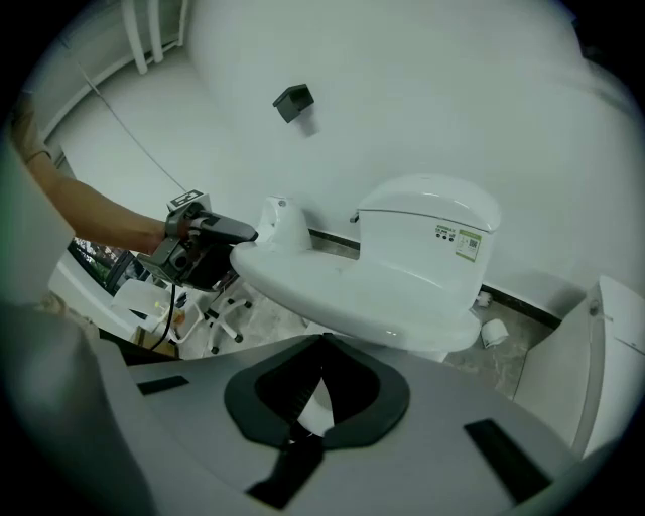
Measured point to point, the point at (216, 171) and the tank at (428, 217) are 1.763 m apart.
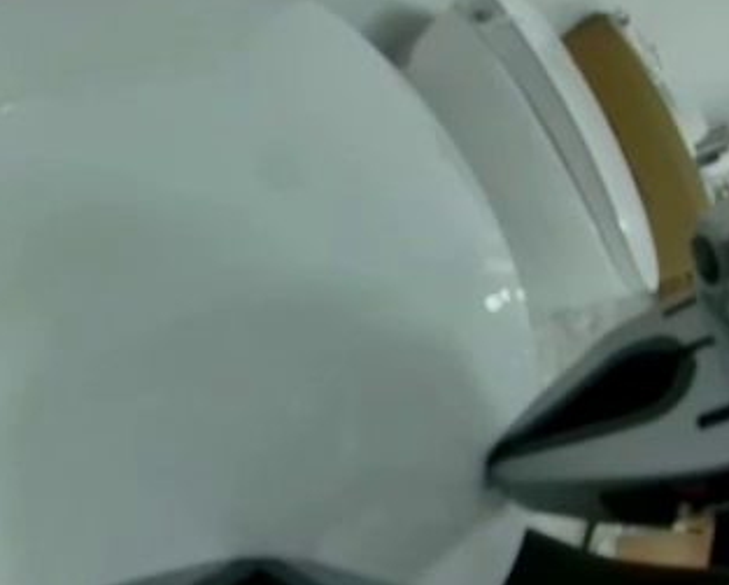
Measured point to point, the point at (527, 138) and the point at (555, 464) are 0.646 m apart.
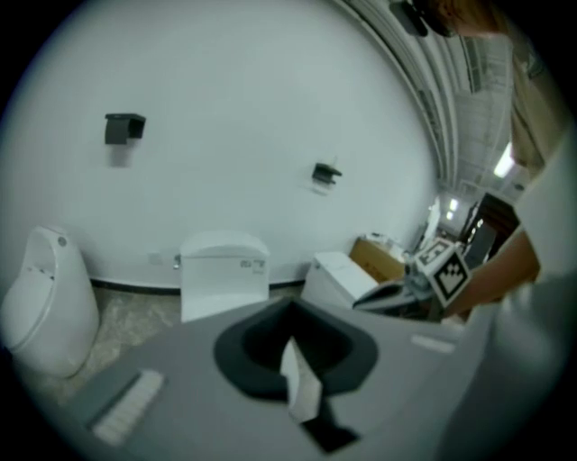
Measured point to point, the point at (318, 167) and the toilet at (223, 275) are 0.792 m apart.
